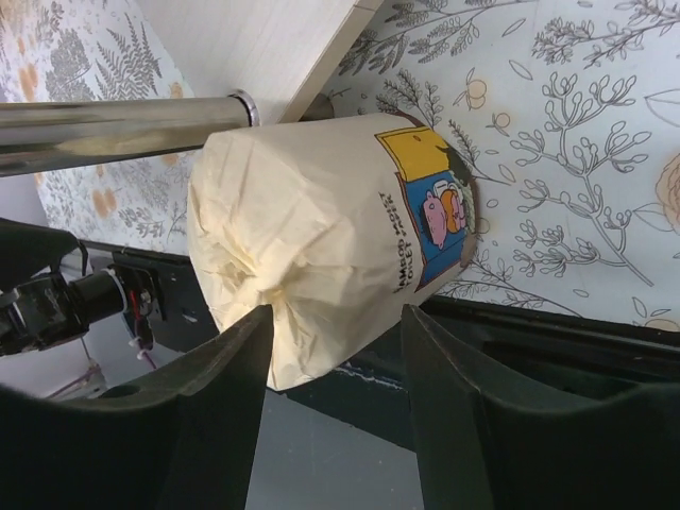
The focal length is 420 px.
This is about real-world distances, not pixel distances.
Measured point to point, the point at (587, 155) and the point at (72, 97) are 56.0 cm apart.
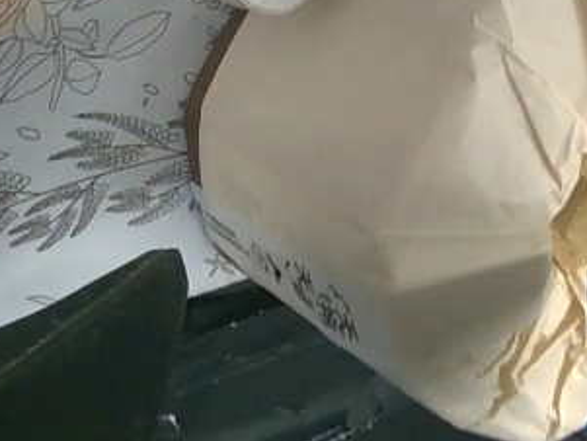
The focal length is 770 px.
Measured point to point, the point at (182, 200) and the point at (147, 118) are 2.8 cm apart.
